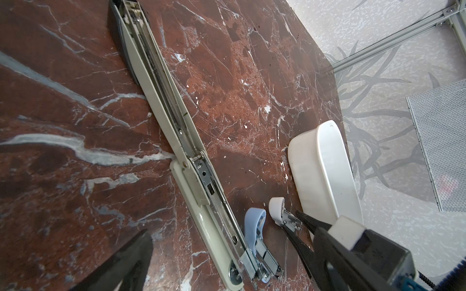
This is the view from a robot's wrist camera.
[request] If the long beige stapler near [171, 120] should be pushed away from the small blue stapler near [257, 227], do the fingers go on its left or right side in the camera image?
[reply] right
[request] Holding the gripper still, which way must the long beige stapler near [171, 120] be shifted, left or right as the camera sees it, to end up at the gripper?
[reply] right
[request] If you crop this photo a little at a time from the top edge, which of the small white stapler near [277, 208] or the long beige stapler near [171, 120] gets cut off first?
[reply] the long beige stapler
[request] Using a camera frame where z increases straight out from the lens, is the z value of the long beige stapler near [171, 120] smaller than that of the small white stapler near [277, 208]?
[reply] yes
